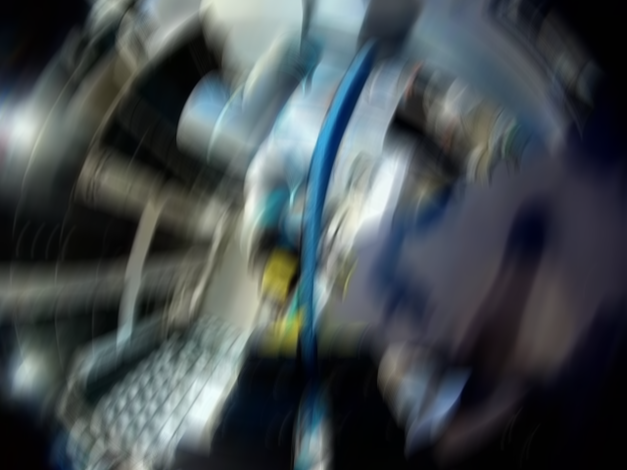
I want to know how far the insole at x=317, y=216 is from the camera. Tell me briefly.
Approximately 7.8 cm.
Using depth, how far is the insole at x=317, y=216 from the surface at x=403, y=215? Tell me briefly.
Roughly 54.3 cm.
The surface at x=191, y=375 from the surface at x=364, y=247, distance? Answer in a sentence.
They're about 700.9 cm apart.
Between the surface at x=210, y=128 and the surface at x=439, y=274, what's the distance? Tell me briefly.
About 48.7 cm.
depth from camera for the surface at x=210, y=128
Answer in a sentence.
That's 31.6 cm.
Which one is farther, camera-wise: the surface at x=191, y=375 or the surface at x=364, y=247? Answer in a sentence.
That would be the surface at x=191, y=375.
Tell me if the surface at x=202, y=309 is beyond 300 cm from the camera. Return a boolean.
true
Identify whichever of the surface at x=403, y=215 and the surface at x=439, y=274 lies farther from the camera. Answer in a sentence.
The surface at x=403, y=215 is more distant.
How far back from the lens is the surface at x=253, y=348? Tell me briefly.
Close to 7.6 cm.
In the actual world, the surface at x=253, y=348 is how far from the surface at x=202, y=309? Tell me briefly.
793.3 cm
